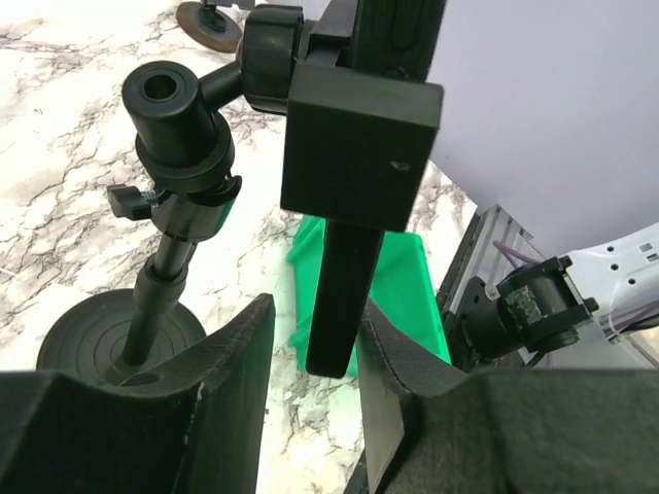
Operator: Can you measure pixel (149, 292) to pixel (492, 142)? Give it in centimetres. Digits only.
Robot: 62.1
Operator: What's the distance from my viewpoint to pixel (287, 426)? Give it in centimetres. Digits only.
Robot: 33.1
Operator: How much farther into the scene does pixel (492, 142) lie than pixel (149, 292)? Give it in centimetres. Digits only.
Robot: 46.4
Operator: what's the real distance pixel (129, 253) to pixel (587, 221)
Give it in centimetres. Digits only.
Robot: 68.3
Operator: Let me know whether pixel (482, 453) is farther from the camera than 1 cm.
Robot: Yes
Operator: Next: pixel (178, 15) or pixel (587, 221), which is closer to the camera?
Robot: pixel (178, 15)
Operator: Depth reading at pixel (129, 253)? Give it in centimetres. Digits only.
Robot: 33.4
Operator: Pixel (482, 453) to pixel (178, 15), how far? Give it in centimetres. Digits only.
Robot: 63.0
